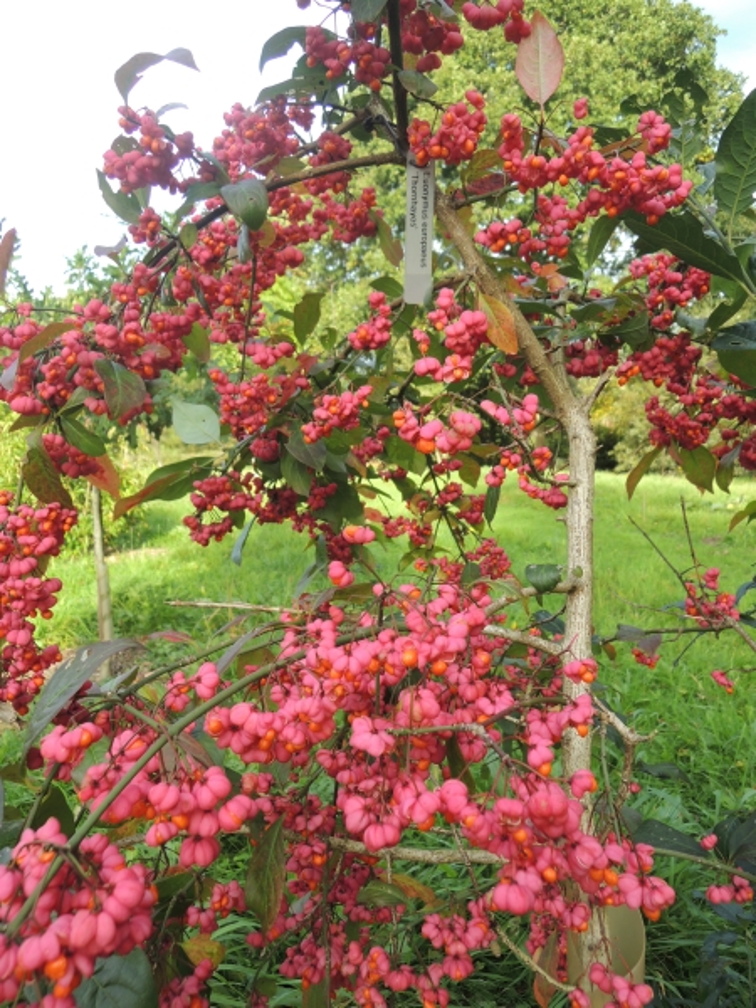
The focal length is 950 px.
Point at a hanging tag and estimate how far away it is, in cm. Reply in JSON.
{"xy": [419, 234], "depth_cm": 77.0}
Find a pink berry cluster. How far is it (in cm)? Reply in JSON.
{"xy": [669, 286], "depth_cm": 87.1}
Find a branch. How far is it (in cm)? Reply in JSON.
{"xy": [284, 185], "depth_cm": 77.6}
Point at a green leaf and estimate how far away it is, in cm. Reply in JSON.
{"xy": [687, 244], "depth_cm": 65.7}
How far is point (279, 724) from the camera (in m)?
0.54
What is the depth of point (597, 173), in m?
0.69
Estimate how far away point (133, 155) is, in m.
0.74
